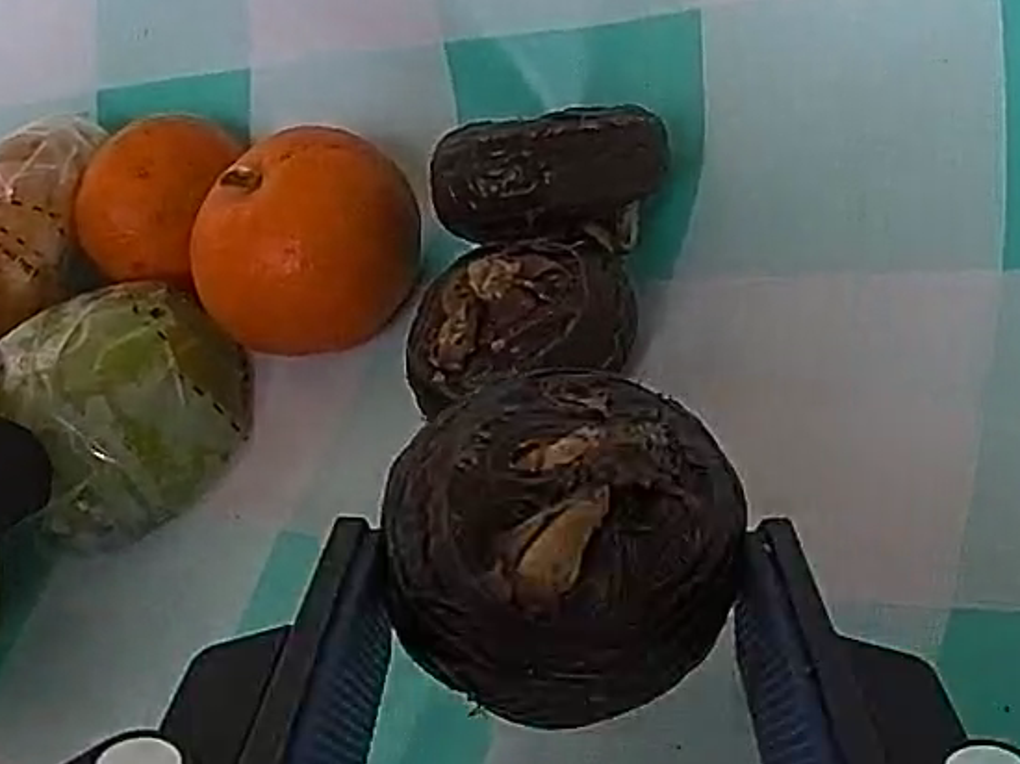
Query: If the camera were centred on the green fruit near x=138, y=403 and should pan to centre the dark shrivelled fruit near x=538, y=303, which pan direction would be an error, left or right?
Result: Left
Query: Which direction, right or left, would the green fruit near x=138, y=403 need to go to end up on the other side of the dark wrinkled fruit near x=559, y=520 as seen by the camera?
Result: Right
